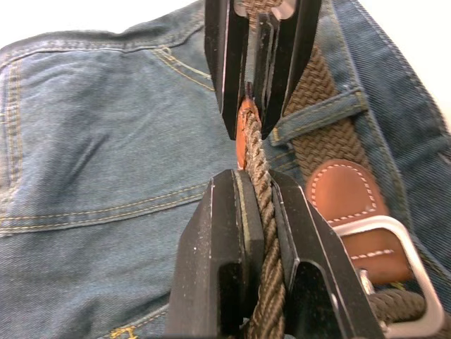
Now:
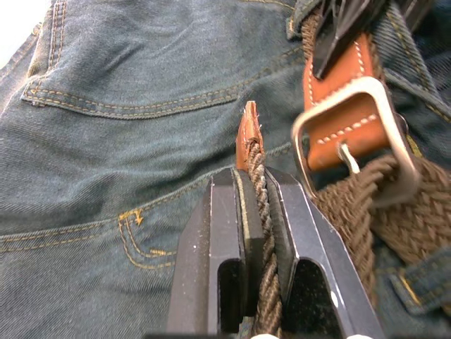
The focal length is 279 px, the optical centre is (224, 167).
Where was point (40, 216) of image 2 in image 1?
out of view
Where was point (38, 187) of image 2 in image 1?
[19, 326]
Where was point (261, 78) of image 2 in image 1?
hidden
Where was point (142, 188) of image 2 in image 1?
[132, 307]
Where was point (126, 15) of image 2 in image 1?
[84, 108]
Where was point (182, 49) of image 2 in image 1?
[149, 137]
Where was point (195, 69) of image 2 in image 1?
[166, 160]
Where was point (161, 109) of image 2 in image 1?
[137, 208]
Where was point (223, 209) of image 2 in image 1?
moved
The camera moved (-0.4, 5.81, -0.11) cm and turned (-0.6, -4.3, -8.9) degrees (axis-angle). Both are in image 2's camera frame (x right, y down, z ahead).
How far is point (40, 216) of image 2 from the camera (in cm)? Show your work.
In image 1: out of view, so can't triangulate
Depth ≈ 16.3 cm
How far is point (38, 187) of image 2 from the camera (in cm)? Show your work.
In image 1: (19, 326)
Lens distortion: small
Without the rotation = (19, 326) rotated by (0.6, 4.3, 8.9) degrees = (30, 284)
Disparity in y = 284 − 187 = 97 px
Pixels from centre = 284 − 167 = 117 px
Depth = (focal length × move down − pixels from centre × move ahead) ÷ disparity = (279 × 5.81 − 117 × (-0.11)) ÷ 97 = (1620.99 − (-12.87)) ÷ 97 = 1633.86 ÷ 97 = 16.8 cm
